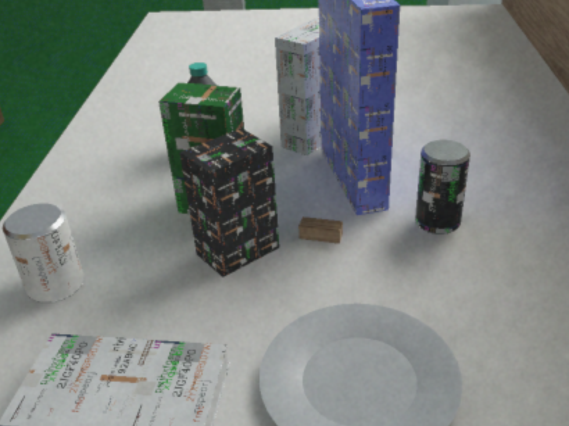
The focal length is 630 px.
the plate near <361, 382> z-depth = 27.0in
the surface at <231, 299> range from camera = 32.0in
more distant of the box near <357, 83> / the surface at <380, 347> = The box near <357, 83>
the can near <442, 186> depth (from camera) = 33.5in
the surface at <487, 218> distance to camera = 36.5in
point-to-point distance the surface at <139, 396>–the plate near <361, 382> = 9.3in
